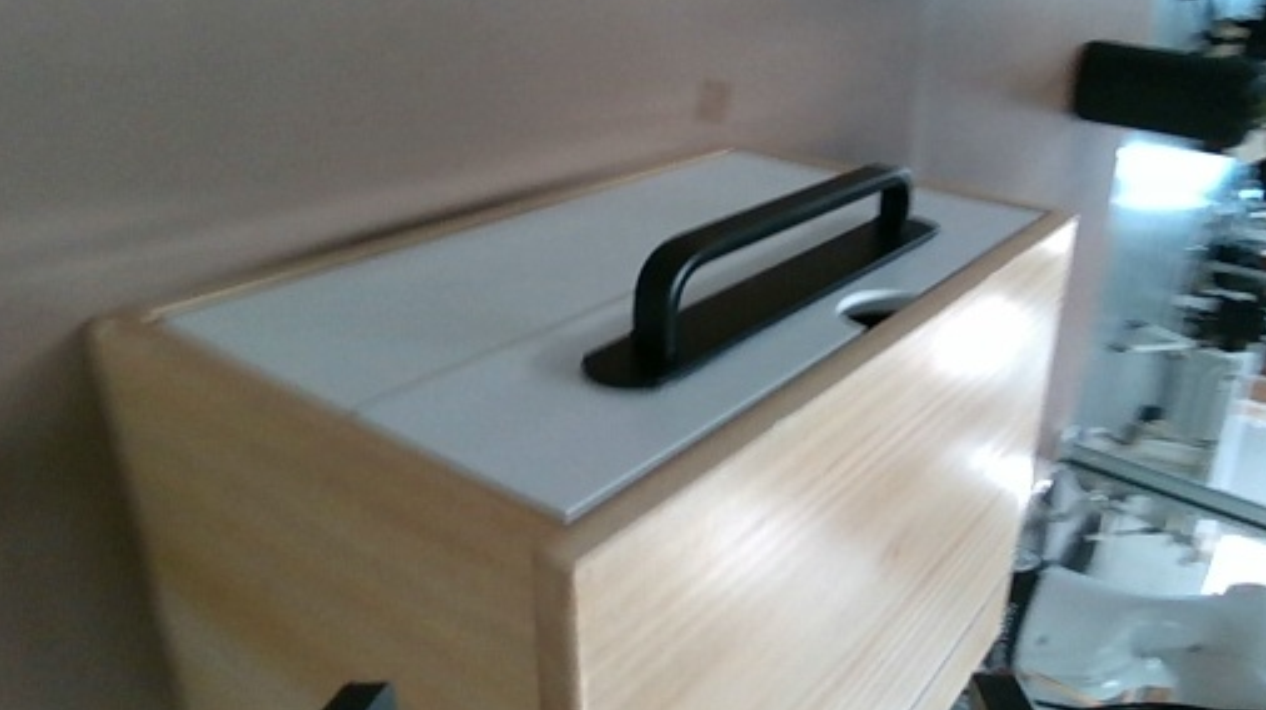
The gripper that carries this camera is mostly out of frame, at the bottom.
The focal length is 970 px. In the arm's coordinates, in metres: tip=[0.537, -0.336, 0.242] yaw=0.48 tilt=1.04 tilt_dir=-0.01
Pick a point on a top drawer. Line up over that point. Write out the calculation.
Top drawer: at (771, 341)
Where the gripper would land: (11, 324)
Error right in the picture ~ 0.143 m
Error up in the picture ~ -0.022 m
Picture right, in the arm's axes = (cos(yaw), sin(yaw)) = (cos(0.48), sin(0.48)) = (0.887, 0.462)
Picture up, in the arm's axes = (-sin(yaw), cos(yaw)) = (-0.462, 0.887)
Move = error right * picture right + error up * picture up = 0.143 * (0.887, 0.462) + (-0.022) * (-0.462, 0.887) = (0.137, 0.047) m
New position = tip + move = (0.537, -0.336) + (0.137, 0.047) = (0.674, -0.289) m
Length of the move = sqrt(0.137**2 + 0.047**2) = 0.145 m
Lined up before moving (within 0.02 m)? 0.145 >= 0.02, so no
